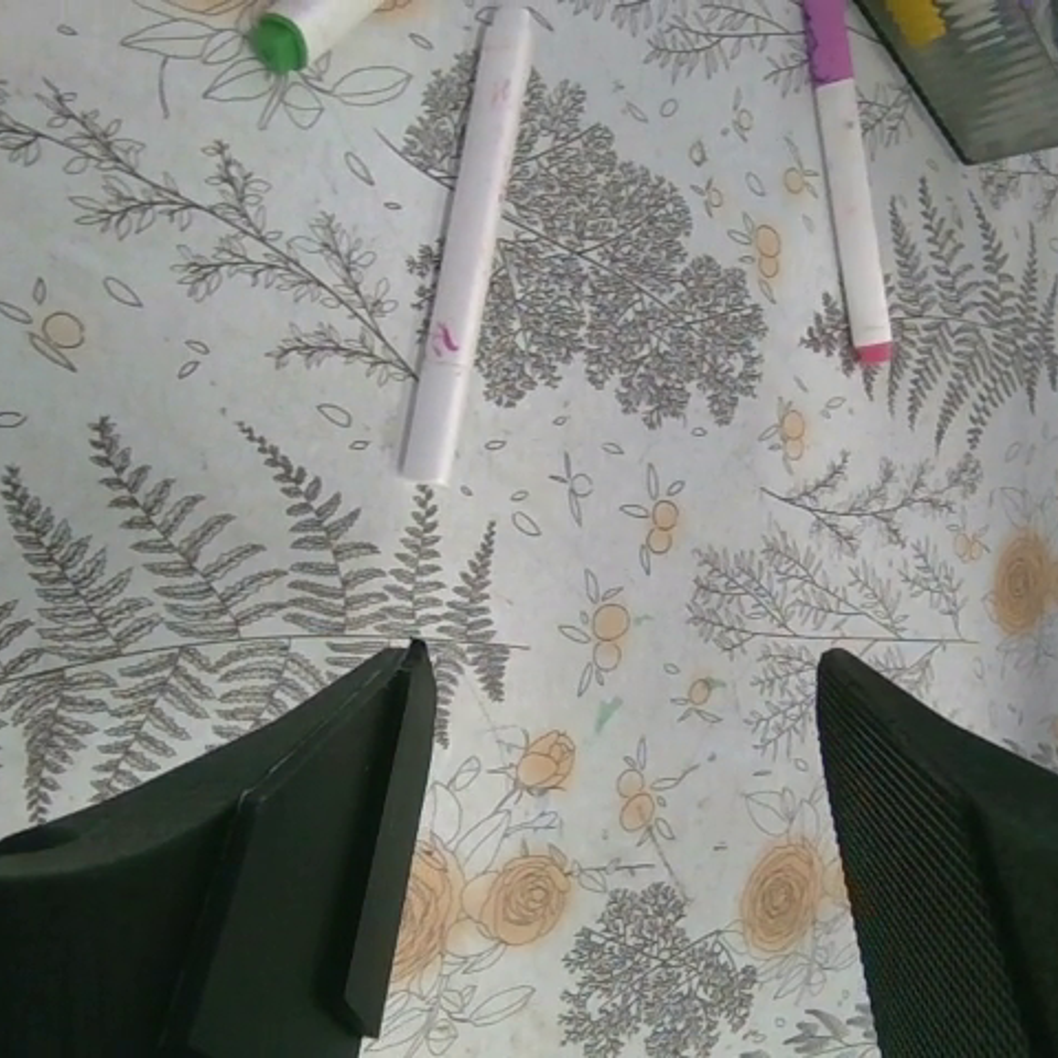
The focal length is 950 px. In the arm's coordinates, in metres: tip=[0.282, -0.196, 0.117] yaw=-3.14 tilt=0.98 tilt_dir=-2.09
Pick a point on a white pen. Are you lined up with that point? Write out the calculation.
White pen: pixel (501, 78)
Going straight down, the gripper lands at: (363, 588)
Offset right in the image ≈ 0.035 m
Offset up in the image ≈ 0.129 m
Image right, in the arm's axes = (cos(yaw), sin(yaw)) = (cos(-3.14), sin(-3.14)) = (-1.000, -0.002)
Image up, in the arm's axes = (-sin(yaw), cos(yaw)) = (0.002, -1.000)
Move = offset right × image right + offset up × image up = 0.035 × (-1.000, -0.002) + 0.129 × (0.002, -1.000) = (-0.035, -0.129) m
Target = tip + move = (0.282, -0.196) + (-0.035, -0.129) = (0.247, -0.325) m
Distance to move = √((-0.035)² + (-0.129)²) = 0.134 m
Lined up (within 0.02 m)? 0.134 ≥ 0.02, so no
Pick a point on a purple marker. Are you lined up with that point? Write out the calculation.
Purple marker: pixel (832, 67)
Going straight down, the gripper lands at: (363, 588)
Offset right in the image ≈ 0.155 m
Offset up in the image ≈ 0.161 m
Image right, in the arm's axes = (cos(yaw), sin(yaw)) = (cos(-3.14), sin(-3.14)) = (-1.000, -0.002)
Image up, in the arm's axes = (-sin(yaw), cos(yaw)) = (0.002, -1.000)
Move = offset right × image right + offset up × image up = 0.155 × (-1.000, -0.002) + 0.161 × (0.002, -1.000) = (-0.155, -0.161) m
Target = tip + move = (0.282, -0.196) + (-0.155, -0.161) = (0.127, -0.357) m
Distance to move = √((-0.155)² + (-0.161)²) = 0.223 m
Lined up (within 0.02 m)? 0.223 ≥ 0.02, so no
